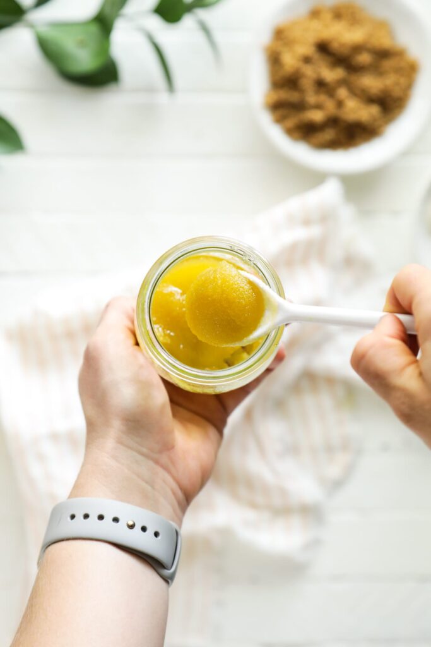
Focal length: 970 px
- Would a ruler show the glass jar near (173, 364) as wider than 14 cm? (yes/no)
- no
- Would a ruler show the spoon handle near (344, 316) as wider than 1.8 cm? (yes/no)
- no
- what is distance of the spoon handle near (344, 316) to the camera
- 46.9 cm
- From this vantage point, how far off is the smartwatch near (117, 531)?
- 48.7 cm
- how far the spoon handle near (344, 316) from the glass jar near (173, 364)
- 8.8 cm
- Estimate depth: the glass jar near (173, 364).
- 48.6 cm
